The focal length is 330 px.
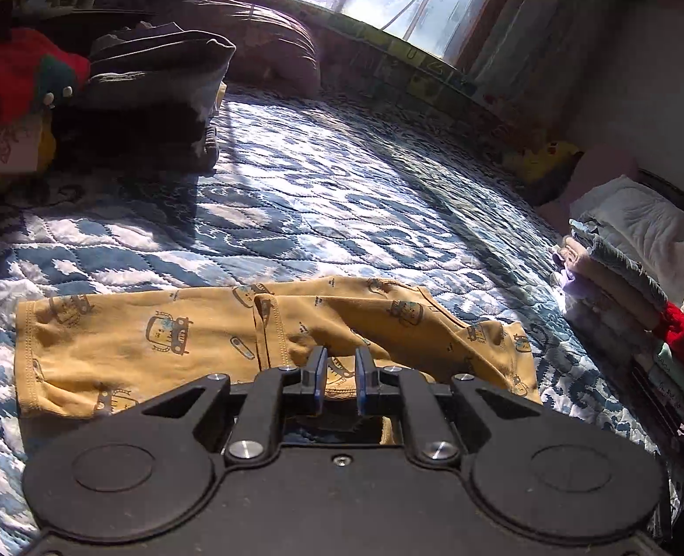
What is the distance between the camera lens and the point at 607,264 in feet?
1.421

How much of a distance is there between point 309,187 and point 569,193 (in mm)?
1390

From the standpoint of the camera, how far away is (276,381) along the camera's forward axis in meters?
0.092

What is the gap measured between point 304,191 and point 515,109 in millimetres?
1727

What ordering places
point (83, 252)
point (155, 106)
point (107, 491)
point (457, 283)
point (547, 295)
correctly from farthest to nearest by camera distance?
point (547, 295), point (457, 283), point (155, 106), point (83, 252), point (107, 491)

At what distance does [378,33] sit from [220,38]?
4.368ft

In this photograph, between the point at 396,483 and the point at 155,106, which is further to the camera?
the point at 155,106

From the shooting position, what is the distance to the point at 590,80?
51.35 inches

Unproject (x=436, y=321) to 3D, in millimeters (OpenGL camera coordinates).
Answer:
(81, -37, -270)

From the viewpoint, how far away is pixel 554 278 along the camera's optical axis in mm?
616

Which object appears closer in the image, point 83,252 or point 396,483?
point 396,483

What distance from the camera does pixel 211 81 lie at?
1.153ft

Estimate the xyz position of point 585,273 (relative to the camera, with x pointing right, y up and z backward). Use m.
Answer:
(0.445, 0.009, -0.477)

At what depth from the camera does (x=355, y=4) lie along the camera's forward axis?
1211 millimetres

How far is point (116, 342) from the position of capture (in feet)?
0.544

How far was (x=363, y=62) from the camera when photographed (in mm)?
1407

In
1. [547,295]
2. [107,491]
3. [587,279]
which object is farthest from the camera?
[547,295]

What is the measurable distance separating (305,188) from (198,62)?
235mm

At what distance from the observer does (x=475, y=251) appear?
0.526 meters

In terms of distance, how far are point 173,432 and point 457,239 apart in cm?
53.1

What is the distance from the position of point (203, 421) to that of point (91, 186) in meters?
0.329

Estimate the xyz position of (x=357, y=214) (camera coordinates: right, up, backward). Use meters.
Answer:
(0.020, 0.086, -0.439)

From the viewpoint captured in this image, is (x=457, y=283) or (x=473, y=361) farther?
(x=457, y=283)
